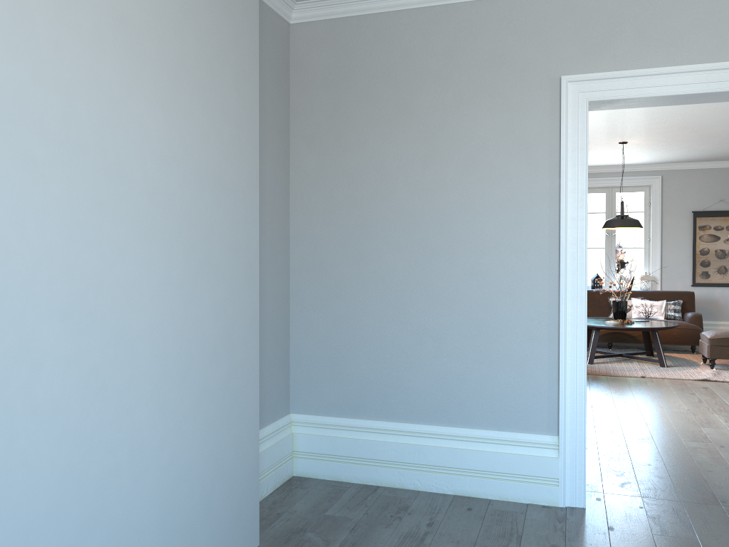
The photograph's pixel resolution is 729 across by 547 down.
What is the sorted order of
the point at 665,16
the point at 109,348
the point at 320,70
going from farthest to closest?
the point at 320,70
the point at 665,16
the point at 109,348

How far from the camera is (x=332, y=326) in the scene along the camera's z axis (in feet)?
12.0

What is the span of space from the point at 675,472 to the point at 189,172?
329 cm

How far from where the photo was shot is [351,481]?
3.59 meters

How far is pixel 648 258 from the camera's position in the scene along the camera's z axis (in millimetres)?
9783

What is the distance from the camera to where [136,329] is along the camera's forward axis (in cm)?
200

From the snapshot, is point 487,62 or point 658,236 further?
point 658,236

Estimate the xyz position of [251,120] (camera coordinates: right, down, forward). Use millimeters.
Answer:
(-484, -640, 2708)

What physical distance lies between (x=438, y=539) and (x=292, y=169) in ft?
7.05

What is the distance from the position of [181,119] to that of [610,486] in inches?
117

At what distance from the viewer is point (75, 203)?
5.75ft

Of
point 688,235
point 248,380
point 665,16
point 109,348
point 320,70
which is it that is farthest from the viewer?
point 688,235

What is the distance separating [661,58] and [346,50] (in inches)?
65.1

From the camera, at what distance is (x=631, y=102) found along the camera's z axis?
321 centimetres

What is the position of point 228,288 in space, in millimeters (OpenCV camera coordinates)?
(-547, 78, 2532)

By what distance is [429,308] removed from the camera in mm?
3477

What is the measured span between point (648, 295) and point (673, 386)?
3132 mm

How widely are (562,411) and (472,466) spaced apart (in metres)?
0.56

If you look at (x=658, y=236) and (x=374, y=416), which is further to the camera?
(x=658, y=236)

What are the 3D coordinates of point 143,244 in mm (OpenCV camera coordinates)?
(-711, -80, 2030)

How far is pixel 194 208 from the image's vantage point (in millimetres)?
2304

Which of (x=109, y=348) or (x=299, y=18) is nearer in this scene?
(x=109, y=348)

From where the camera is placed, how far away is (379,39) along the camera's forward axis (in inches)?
140
